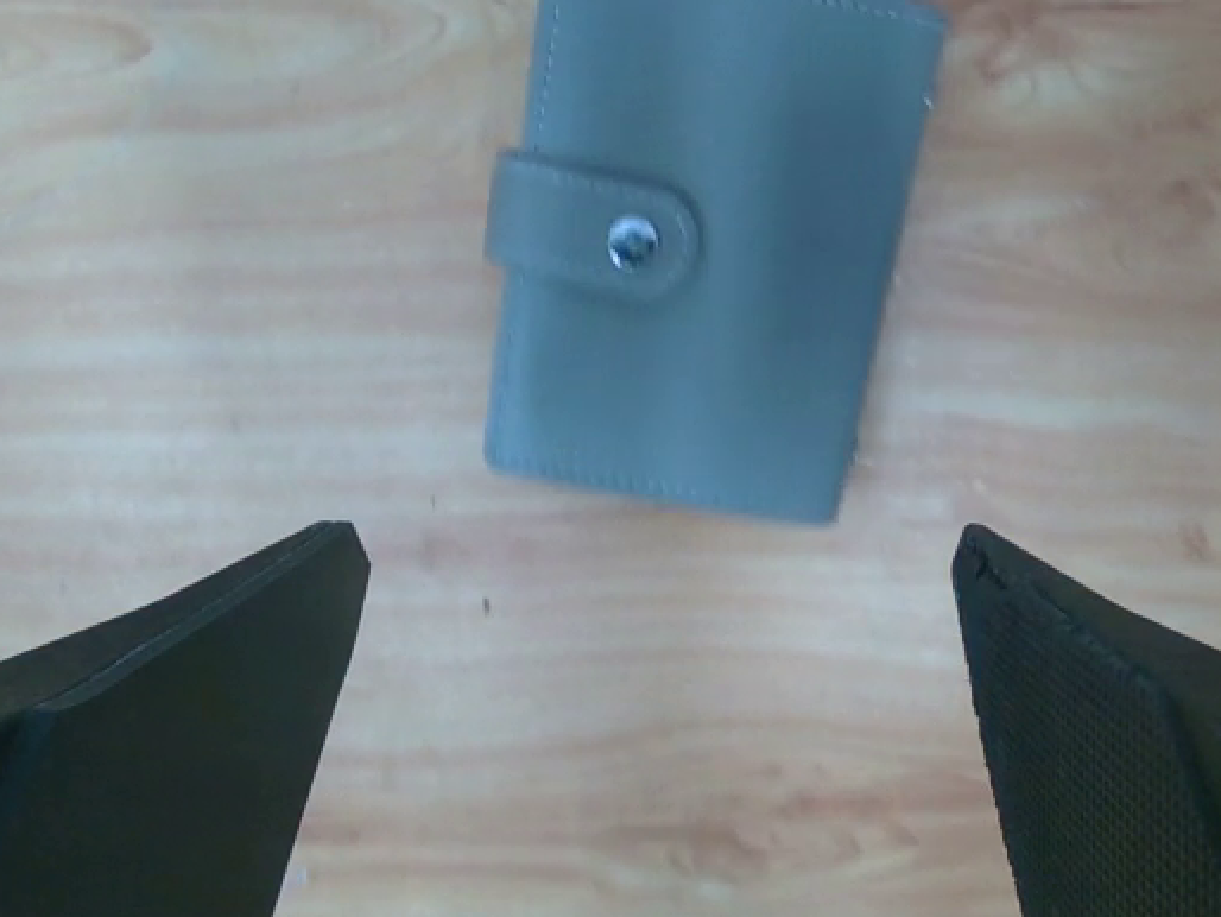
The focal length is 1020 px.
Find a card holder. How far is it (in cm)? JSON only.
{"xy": [706, 174], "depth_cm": 19.6}
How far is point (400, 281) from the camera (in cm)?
22.3
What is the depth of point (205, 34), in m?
0.213
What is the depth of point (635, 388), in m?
0.207
